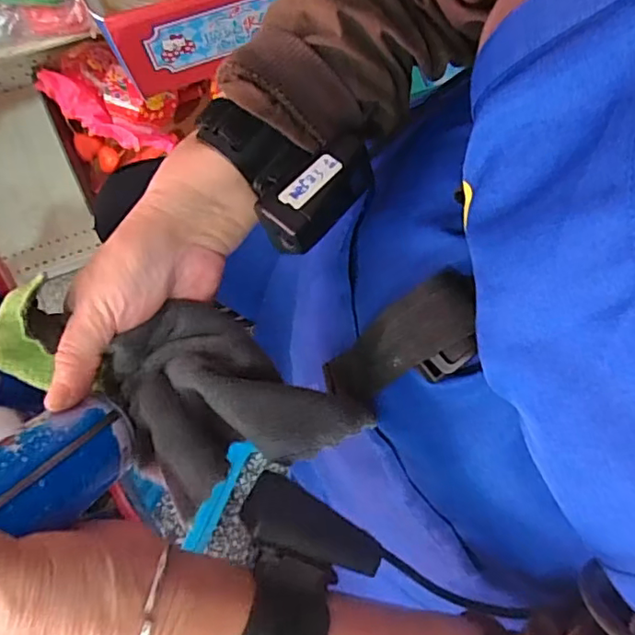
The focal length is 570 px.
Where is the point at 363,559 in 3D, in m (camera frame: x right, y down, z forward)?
(0.023, 0.120, 0.295)

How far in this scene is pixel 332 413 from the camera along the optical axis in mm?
311

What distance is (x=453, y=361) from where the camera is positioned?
0.262 m

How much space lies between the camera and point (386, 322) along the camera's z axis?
0.911 ft

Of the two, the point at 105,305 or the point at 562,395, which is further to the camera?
the point at 105,305

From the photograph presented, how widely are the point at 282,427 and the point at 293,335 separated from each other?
160 mm

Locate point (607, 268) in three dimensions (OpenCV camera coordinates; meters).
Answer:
(0.084, -0.015, 0.164)

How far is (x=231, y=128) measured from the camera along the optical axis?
29.0 cm

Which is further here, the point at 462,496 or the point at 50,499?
the point at 462,496

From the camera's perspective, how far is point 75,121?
0.924 metres

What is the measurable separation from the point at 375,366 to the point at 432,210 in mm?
86

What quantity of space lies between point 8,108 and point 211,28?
2.423 ft

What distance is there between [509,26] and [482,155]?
4.8cm

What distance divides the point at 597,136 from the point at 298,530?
8.59 inches

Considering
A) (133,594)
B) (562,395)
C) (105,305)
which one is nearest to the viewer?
(562,395)

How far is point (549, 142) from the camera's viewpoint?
18.6 cm

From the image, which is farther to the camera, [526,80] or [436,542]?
[436,542]

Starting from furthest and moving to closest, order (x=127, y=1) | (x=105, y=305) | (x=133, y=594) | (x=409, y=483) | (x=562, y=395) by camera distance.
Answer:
(x=127, y=1), (x=409, y=483), (x=105, y=305), (x=133, y=594), (x=562, y=395)

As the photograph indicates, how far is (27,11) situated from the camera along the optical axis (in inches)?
18.92

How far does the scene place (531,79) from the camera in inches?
7.41

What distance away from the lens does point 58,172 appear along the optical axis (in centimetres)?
96.5

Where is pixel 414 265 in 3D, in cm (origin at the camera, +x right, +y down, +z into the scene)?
(4.9, -2.7, 28.8)

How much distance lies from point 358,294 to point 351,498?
140 millimetres
